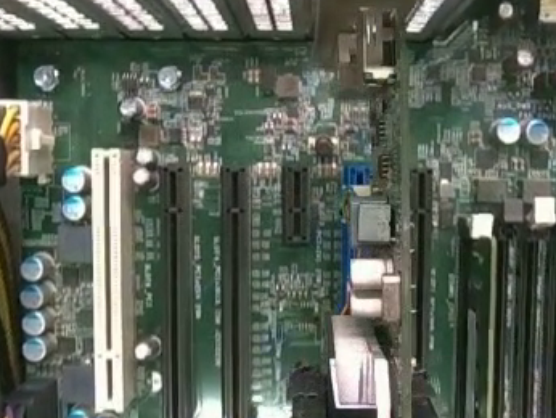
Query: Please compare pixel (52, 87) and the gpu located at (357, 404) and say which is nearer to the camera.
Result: The gpu located at (357, 404).
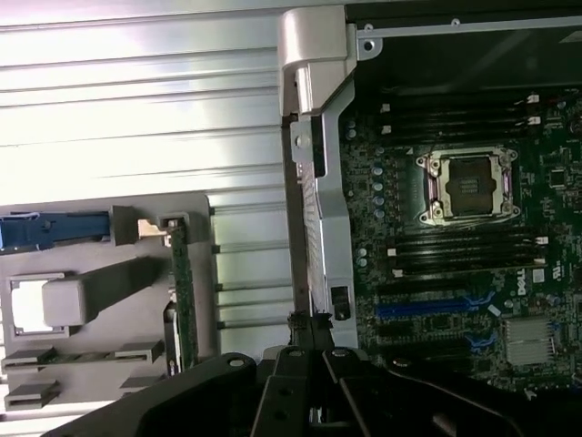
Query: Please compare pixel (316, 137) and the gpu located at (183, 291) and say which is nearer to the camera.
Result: Pixel (316, 137).
